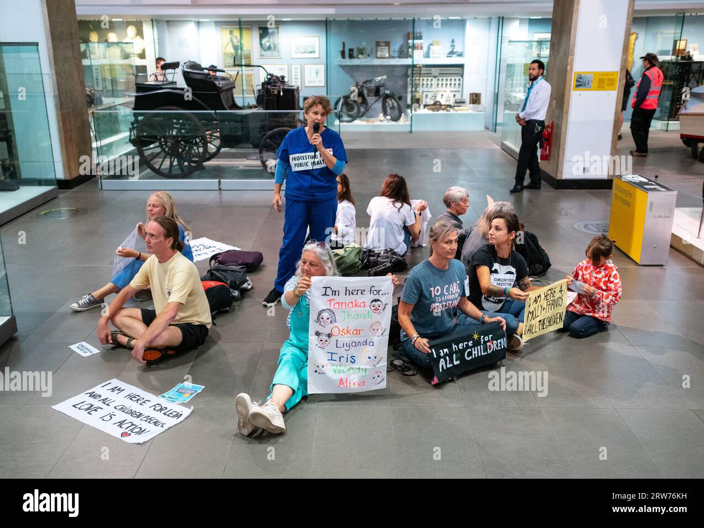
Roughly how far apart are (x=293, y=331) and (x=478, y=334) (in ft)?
4.52

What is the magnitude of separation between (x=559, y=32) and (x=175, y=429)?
9429mm

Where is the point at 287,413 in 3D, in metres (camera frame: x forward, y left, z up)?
(4.37, 0.44, -1.01)

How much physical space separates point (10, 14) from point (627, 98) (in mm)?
14493

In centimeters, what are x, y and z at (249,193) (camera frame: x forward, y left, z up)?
(1079, 171, 117)

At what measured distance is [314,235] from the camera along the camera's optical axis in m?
6.31

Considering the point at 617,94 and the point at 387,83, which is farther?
the point at 387,83

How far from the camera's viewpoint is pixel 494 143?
1581cm

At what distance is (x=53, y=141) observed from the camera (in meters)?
10.7

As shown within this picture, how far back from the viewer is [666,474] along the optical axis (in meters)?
3.76

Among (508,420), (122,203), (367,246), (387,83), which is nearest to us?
(508,420)

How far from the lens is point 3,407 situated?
4.50 metres

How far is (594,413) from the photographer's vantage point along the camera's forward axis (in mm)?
4395

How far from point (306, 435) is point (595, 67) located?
28.2ft

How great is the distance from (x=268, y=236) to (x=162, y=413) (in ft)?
14.0

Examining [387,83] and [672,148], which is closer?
[672,148]

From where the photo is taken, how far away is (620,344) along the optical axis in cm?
539

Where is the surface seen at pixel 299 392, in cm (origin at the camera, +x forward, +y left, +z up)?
(449, 36, -89)

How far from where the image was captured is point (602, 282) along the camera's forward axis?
215 inches

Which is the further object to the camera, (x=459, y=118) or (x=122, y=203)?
(x=459, y=118)

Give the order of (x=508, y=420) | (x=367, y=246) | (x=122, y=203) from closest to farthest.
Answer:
(x=508, y=420) < (x=367, y=246) < (x=122, y=203)

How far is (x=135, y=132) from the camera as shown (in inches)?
427

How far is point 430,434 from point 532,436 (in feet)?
2.15
